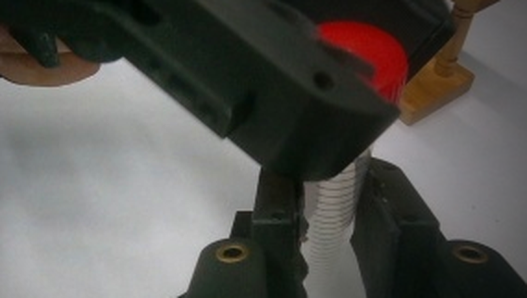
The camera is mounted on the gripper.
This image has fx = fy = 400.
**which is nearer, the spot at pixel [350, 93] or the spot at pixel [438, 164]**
The spot at pixel [350, 93].

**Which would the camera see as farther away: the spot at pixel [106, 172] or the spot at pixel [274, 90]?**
The spot at pixel [106, 172].

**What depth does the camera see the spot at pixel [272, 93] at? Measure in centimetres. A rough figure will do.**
6 centimetres.

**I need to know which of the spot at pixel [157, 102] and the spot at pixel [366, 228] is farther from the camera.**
The spot at pixel [157, 102].

